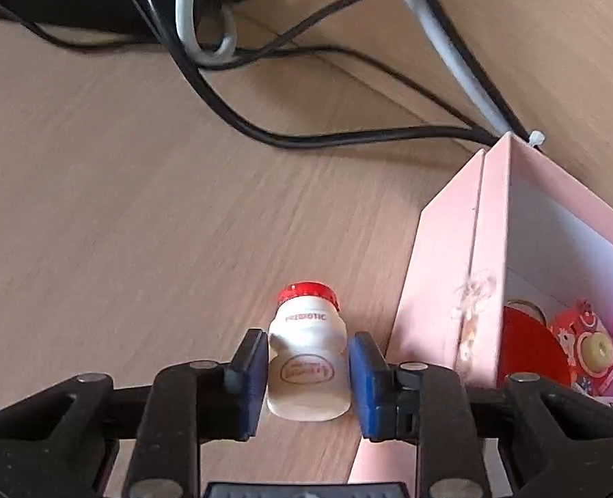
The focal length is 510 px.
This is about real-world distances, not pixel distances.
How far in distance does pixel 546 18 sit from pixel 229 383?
23.4 centimetres

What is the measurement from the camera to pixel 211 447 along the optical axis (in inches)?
6.13

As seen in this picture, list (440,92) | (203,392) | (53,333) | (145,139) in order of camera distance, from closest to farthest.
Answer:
(203,392), (53,333), (145,139), (440,92)

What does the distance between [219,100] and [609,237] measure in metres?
0.19

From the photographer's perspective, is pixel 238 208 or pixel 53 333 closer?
pixel 53 333

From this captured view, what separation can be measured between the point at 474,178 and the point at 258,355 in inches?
5.25

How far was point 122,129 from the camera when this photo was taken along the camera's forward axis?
0.674 feet

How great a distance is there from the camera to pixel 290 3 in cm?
26.2

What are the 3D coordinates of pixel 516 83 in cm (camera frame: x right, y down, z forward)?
(11.5, -9.0, 25.4)

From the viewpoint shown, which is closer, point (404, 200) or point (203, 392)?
point (203, 392)

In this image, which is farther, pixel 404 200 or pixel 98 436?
pixel 404 200

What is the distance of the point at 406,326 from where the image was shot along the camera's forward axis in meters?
0.20

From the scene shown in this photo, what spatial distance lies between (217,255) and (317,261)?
0.04 m

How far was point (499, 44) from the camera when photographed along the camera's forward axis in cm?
24.2

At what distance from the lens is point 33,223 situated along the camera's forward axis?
6.60 inches

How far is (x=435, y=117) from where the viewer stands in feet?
0.92

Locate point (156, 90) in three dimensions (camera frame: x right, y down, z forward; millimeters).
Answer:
(-70, -73, 224)

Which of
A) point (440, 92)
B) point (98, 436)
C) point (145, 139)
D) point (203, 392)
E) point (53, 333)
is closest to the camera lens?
point (98, 436)

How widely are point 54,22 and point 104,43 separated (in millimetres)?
29

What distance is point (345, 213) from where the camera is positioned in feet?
0.76

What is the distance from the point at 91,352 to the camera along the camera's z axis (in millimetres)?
155

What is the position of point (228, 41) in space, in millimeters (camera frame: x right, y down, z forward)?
(-40, -105, 244)

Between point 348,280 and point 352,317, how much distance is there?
17 mm
